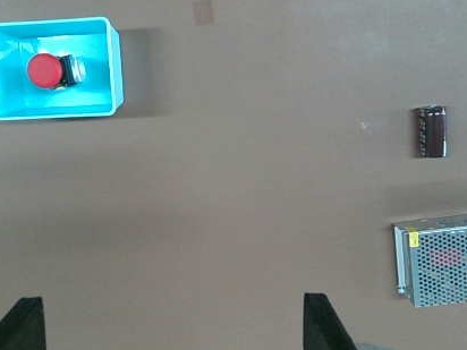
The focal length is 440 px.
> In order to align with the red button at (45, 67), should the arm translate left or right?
Left, judging by the image.
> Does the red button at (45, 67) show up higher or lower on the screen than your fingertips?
The red button at (45, 67) is higher in the image.
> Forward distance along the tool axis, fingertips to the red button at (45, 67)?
I'd say 325 mm.
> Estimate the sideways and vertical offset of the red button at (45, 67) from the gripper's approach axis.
It's 163 mm to the left and 113 mm up.
